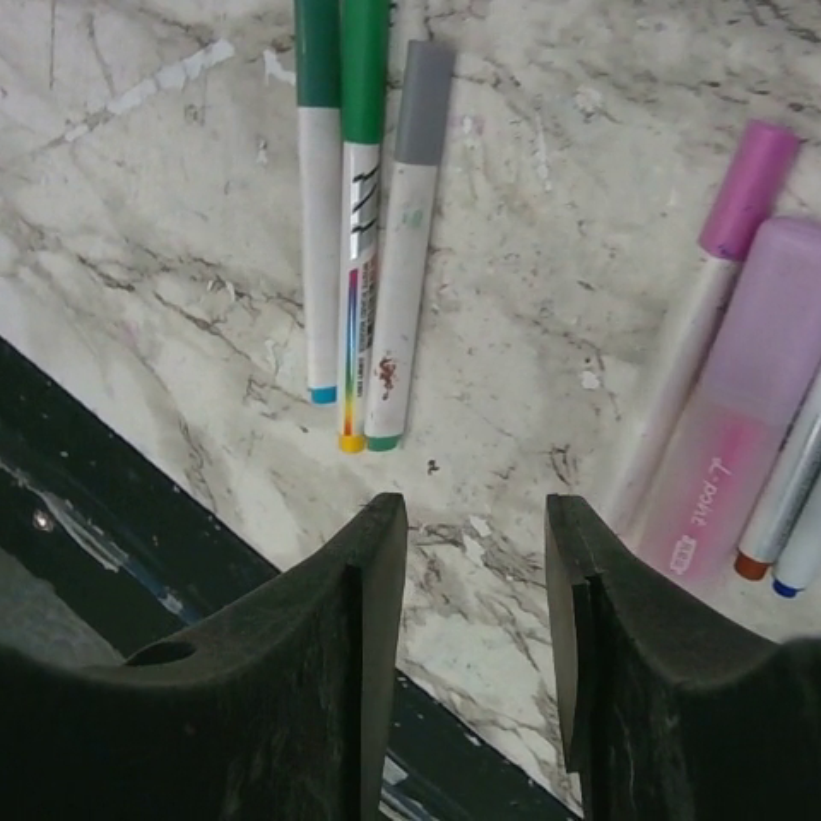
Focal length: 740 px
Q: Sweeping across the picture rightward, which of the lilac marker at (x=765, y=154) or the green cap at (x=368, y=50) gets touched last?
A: the lilac marker
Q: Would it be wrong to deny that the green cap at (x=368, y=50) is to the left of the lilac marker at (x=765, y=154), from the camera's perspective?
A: yes
